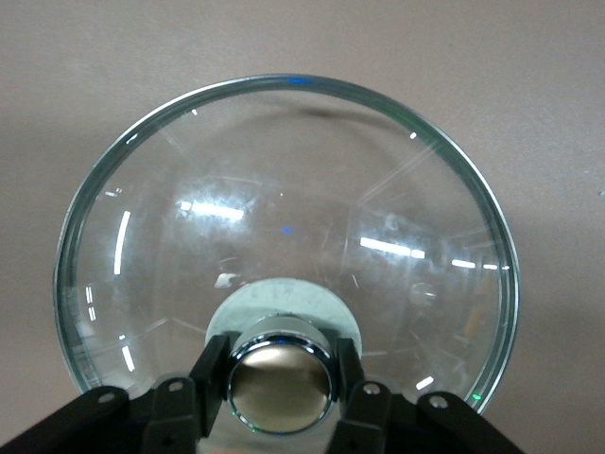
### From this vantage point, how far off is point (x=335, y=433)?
88 mm

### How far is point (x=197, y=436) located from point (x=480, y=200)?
184 mm

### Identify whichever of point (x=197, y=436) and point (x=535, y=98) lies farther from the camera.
point (x=535, y=98)

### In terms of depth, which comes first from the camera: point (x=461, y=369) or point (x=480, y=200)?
point (x=480, y=200)

